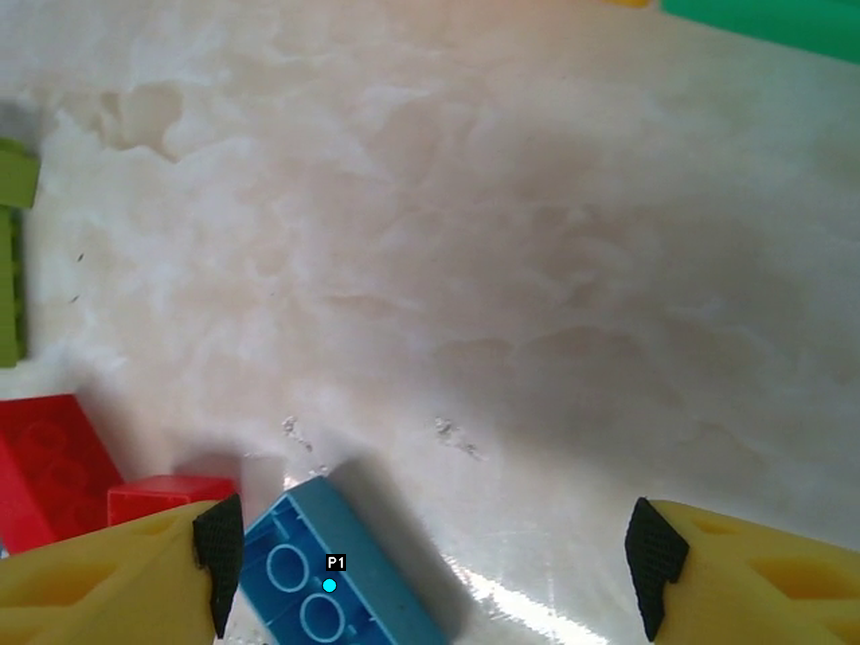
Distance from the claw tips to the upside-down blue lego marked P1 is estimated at 0.071 m.
